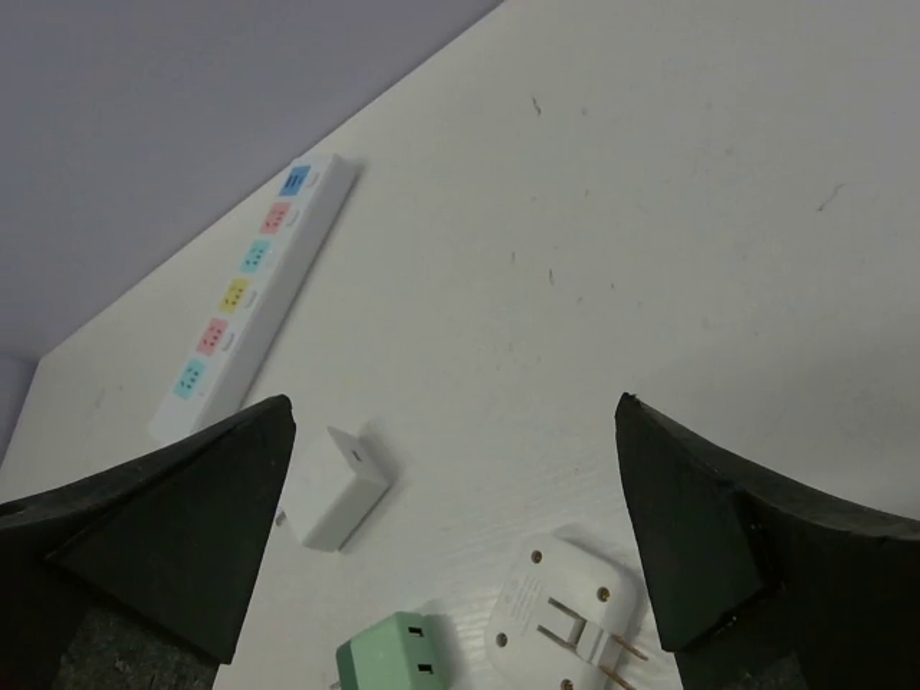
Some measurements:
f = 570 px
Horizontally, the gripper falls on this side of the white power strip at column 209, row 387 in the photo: right
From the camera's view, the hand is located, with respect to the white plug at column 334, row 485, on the right.
